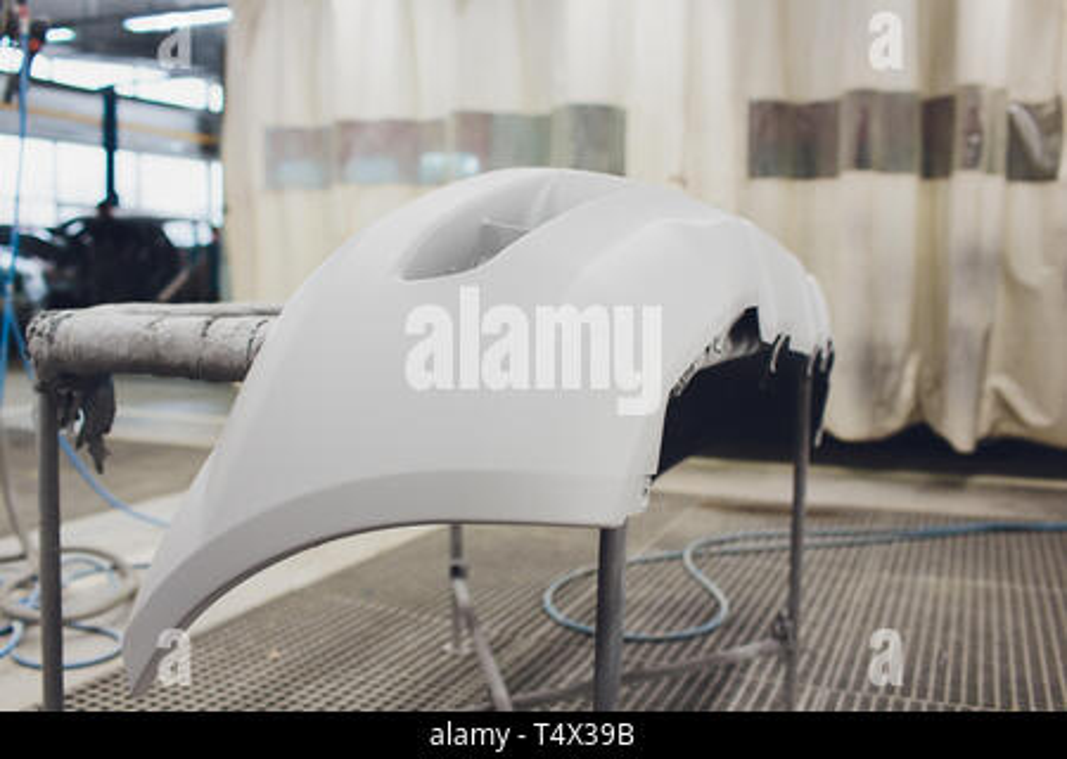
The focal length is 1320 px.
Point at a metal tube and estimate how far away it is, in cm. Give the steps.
Pixel: (797, 530)
Edges: (788, 708), (804, 361)
Size in the image = √((804 - 788)² + (708 - 361)²) = 347 px
True size ≈ 73.0 cm
Distance = focal length · true size / size in the image = 1320 · 73.0 / 347 = 277.7 cm
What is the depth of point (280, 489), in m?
1.657
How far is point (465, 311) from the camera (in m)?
1.672
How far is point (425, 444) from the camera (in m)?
1.629
